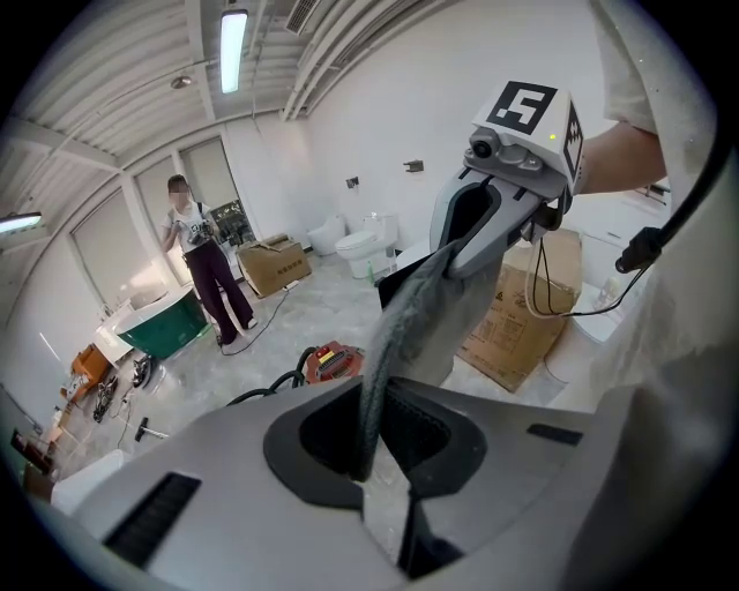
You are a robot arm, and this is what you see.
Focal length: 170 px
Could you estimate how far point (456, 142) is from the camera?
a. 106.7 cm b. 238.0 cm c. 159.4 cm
a
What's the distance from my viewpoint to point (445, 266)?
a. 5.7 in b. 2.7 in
a
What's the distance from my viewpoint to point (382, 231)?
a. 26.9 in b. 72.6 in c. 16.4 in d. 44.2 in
b
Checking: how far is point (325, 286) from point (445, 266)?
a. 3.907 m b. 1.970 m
b
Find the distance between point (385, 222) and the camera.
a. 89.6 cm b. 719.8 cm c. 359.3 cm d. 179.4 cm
d
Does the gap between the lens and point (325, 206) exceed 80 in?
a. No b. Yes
b
